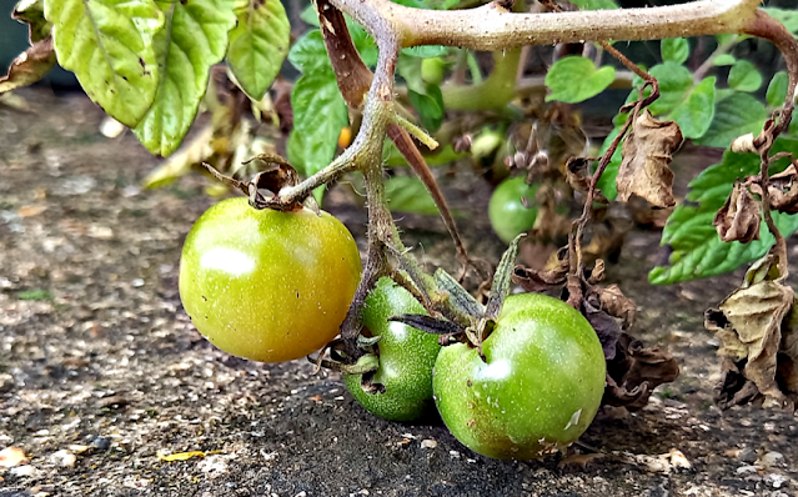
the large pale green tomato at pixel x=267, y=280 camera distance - 0.25 m.
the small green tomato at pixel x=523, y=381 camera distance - 0.23 m.
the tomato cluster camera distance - 0.26 m.
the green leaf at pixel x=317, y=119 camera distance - 0.32 m.
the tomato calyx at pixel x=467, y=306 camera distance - 0.24 m.
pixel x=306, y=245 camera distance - 0.26 m.
